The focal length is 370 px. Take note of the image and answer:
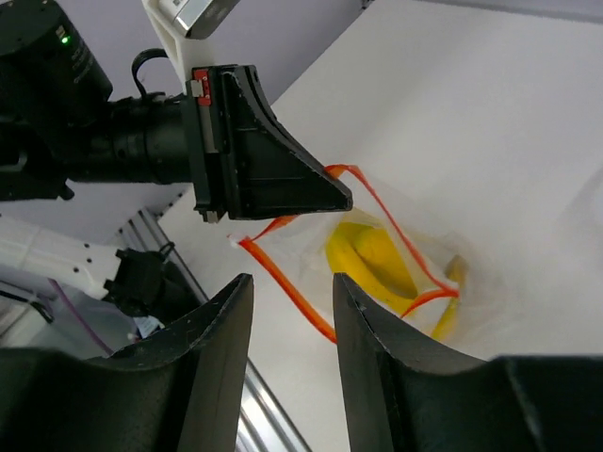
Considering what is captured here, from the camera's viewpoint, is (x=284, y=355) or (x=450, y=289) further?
(x=284, y=355)

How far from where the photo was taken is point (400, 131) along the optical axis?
596mm

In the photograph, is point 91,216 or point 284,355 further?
point 91,216

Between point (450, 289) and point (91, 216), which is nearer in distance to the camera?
point (450, 289)

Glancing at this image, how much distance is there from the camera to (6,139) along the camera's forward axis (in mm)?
239

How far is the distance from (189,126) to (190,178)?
0.133 ft

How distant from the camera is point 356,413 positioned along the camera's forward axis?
0.090 metres

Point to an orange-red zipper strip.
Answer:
(283,282)

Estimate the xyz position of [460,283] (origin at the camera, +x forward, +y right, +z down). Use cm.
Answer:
(43.6, 18.8, 6.5)

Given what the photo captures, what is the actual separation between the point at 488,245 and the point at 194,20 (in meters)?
0.399

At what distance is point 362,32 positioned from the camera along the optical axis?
0.776m

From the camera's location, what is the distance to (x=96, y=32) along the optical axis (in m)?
0.615

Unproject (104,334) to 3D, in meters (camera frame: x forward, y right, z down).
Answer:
(0.680, -0.367, 0.196)

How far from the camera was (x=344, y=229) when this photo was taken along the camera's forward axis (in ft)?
1.454

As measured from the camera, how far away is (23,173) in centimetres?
24.6

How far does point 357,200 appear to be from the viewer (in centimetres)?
56.9

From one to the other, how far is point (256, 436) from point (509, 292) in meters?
0.349

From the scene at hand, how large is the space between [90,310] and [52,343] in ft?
0.351
